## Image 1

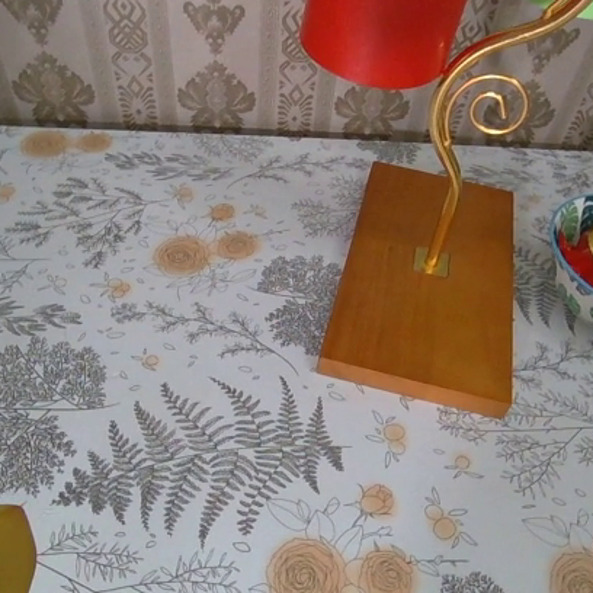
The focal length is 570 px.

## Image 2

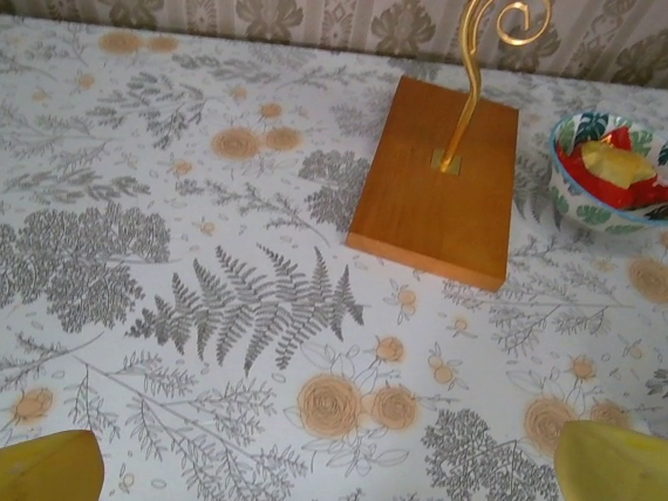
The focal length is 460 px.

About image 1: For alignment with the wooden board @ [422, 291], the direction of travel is right.
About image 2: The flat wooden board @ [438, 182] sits 0.32 m from the gripper's fingertips.
